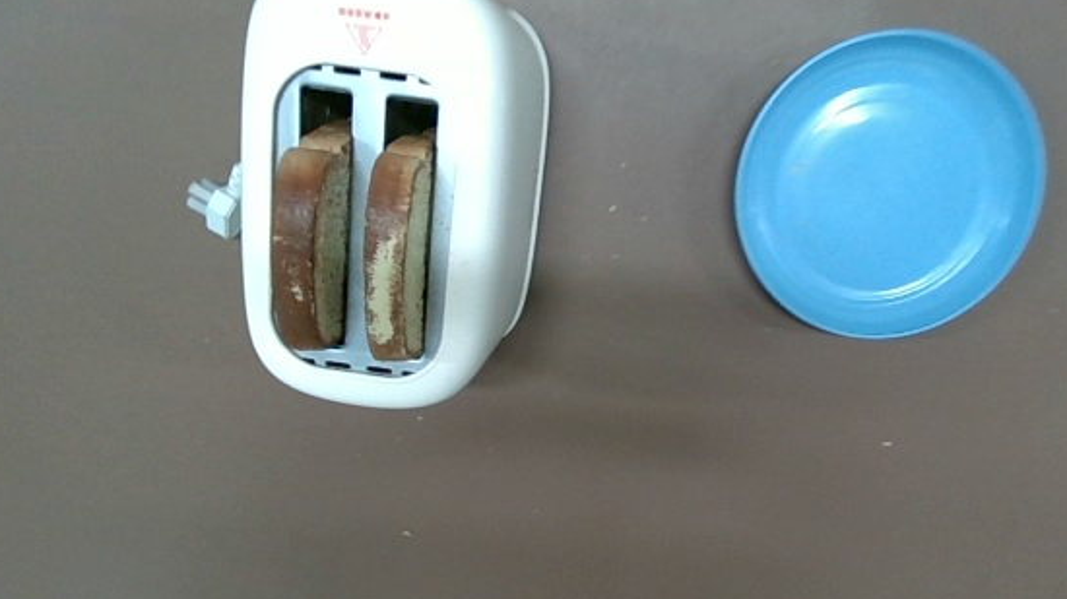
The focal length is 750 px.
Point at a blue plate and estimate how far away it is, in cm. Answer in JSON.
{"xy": [891, 179], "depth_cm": 49.9}
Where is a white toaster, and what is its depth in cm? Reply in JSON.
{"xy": [487, 95], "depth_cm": 35.3}
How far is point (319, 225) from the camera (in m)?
0.338
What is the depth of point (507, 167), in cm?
37.5
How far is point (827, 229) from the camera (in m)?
0.510
